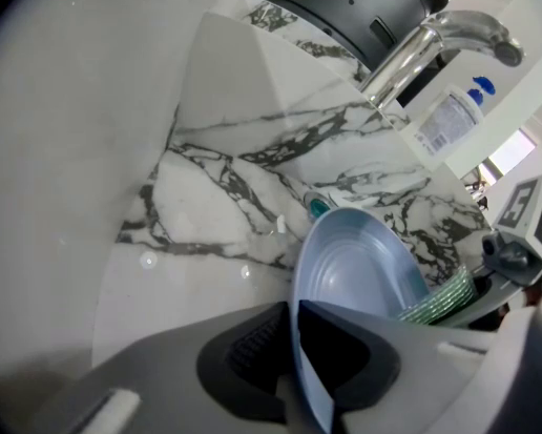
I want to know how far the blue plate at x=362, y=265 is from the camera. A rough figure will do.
Approximately 16 cm.
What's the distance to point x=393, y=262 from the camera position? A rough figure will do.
Approximately 19 cm.
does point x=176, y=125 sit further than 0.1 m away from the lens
Yes.
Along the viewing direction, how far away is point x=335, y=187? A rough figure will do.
Approximately 23 cm.
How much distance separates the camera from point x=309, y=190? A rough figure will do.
Approximately 22 cm.
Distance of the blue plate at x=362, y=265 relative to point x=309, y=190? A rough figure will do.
Approximately 12 cm.
